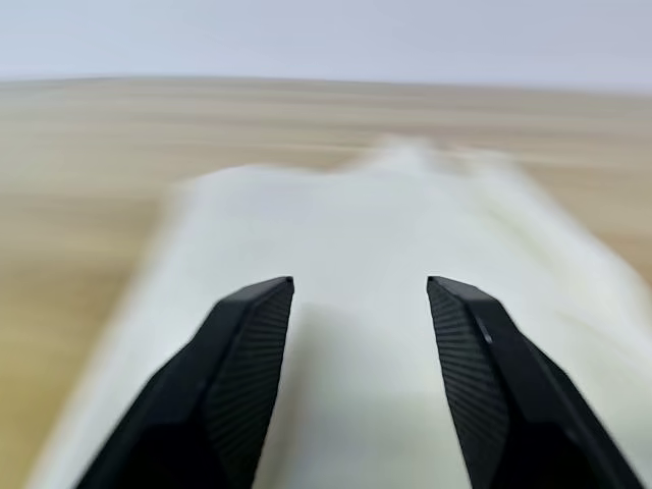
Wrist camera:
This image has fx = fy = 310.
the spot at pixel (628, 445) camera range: 12.9 cm
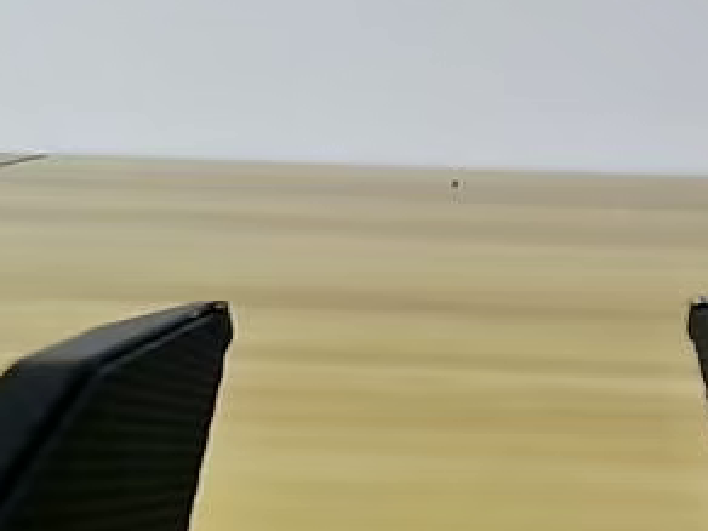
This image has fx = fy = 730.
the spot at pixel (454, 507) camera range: 20.5 cm
